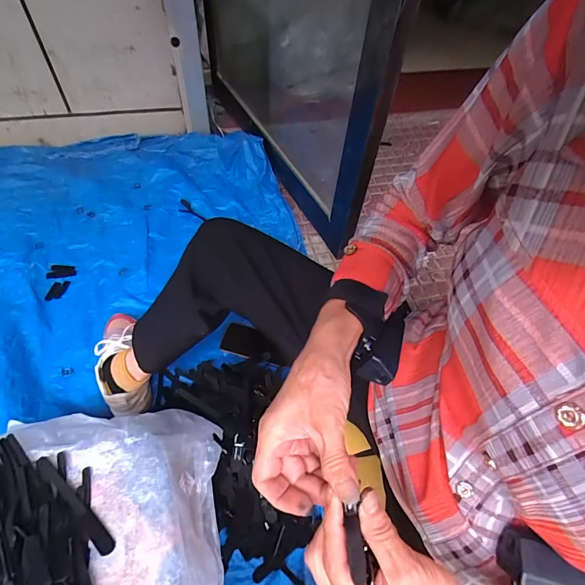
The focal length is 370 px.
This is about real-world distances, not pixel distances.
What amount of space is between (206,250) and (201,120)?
39.63 inches

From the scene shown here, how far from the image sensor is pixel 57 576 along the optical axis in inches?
15.16

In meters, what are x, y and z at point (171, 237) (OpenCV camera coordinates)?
(-0.338, -0.155, 1.024)

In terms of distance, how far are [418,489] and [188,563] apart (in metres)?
0.289

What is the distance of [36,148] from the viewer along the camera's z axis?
1.160 meters

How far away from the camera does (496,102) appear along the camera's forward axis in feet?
0.793

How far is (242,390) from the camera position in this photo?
68.3 cm

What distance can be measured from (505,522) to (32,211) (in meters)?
1.276

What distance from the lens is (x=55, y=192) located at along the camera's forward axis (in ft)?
3.630

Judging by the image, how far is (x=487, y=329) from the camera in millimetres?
225

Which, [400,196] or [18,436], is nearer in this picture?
[400,196]

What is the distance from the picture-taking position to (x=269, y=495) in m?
0.259

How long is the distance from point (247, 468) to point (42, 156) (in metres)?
1.161

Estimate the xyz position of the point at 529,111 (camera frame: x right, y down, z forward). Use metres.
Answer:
(0.137, -0.105, 0.211)

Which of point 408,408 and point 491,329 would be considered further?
point 408,408

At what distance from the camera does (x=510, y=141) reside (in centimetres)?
23.1

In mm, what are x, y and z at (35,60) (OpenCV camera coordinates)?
(-719, -651, 1024)

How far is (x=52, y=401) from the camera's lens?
75.6cm

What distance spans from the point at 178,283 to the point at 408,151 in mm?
1198

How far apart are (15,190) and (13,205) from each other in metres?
0.059

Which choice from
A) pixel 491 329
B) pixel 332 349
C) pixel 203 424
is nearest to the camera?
pixel 491 329

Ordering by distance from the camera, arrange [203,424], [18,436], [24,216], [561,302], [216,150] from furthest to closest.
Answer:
[216,150]
[24,216]
[203,424]
[18,436]
[561,302]
